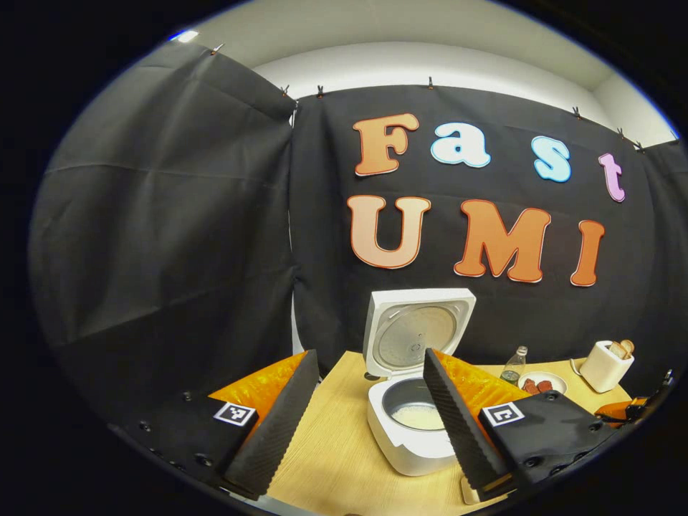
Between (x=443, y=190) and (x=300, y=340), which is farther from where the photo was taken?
(x=300, y=340)

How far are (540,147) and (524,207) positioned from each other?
31.0cm

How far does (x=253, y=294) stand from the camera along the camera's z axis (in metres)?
0.775

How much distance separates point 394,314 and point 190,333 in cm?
56.9

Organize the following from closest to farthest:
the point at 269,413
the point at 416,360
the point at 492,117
1. the point at 269,413
2. the point at 416,360
3. the point at 492,117

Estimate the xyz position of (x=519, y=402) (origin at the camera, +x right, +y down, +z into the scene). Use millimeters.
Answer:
(68, 67, 53)

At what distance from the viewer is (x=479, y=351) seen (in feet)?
2.301

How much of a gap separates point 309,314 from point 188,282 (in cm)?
57.2

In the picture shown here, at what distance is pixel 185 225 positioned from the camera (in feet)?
1.698

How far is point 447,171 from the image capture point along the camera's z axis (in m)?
0.683

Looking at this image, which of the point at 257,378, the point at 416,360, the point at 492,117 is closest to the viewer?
the point at 257,378

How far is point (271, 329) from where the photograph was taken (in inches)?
33.66

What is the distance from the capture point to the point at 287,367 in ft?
0.393

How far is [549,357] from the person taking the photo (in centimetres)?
57.2

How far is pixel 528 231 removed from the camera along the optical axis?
0.591m

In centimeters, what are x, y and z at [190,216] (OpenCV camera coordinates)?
(-43.4, -13.1, 52.7)

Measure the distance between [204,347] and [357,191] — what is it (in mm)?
798

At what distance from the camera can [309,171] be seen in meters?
0.883

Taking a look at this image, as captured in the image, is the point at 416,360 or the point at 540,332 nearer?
the point at 416,360

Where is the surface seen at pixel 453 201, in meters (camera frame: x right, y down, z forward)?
(0.364, -0.222, 0.688)

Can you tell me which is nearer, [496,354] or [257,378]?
[257,378]

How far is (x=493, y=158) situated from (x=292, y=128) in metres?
0.864

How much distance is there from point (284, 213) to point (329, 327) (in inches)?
23.10
